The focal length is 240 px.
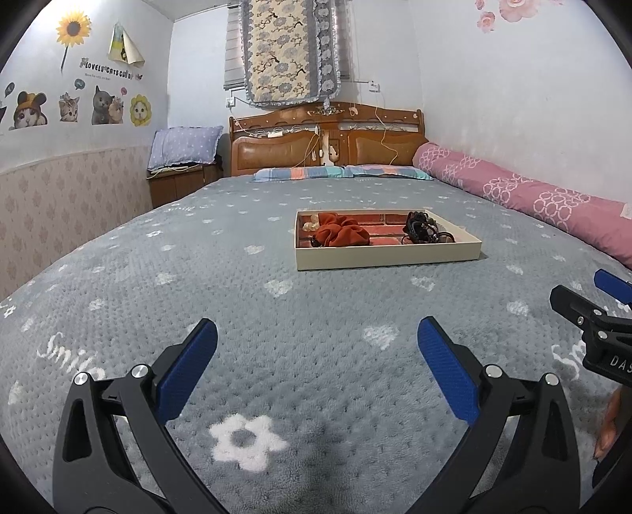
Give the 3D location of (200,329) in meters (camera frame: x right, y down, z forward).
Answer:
(-0.050, 0.034, 0.094)

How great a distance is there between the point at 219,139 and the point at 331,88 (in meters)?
1.11

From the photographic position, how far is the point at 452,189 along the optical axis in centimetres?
119.9

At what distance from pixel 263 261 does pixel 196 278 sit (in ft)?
0.38

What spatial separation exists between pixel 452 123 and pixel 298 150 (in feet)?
4.22

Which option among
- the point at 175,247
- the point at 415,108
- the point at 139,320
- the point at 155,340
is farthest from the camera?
the point at 415,108

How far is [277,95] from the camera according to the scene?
5.944 feet

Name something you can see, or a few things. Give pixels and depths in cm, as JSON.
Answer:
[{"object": "grey bedspread", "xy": [316, 301], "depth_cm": 29.2}, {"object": "tray", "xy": [387, 259], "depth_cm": 36.4}]

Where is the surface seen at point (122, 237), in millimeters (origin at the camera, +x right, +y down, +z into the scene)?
(-568, -43, 551)

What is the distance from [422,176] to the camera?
1.58 meters

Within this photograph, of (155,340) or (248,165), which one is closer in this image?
(155,340)

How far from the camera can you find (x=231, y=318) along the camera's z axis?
0.847 ft

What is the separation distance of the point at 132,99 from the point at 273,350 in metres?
2.31

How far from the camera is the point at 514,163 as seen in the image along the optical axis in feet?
3.05

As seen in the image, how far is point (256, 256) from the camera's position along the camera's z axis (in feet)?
1.38

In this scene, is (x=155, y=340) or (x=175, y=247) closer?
(x=155, y=340)

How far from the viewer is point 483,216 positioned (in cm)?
64.2

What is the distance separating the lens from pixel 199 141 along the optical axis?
1.75m
